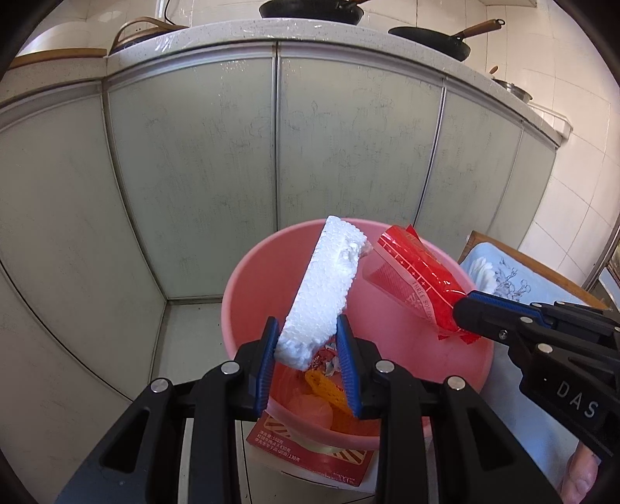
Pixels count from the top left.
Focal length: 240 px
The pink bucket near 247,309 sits 0.187 metres from the camera.
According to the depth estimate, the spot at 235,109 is 0.384 metres from the camera.
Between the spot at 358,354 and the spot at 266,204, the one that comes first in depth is the spot at 358,354.
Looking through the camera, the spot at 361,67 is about 0.358 metres away.
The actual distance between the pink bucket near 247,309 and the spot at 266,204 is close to 0.396 metres.
